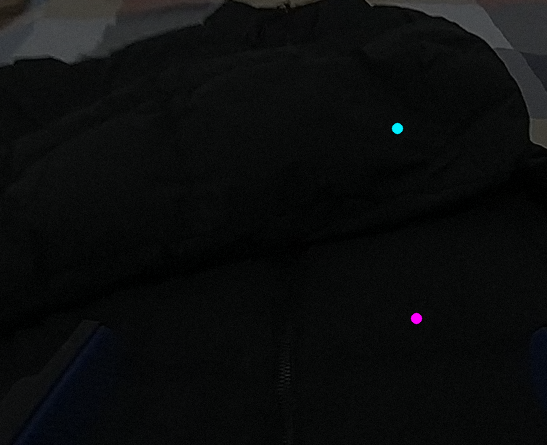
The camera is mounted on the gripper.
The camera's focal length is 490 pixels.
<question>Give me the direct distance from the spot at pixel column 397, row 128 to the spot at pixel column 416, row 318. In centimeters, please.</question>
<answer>about 13.0 cm</answer>
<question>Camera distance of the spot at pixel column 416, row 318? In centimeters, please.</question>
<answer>about 25.2 cm</answer>
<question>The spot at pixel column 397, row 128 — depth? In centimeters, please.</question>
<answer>about 31.3 cm</answer>
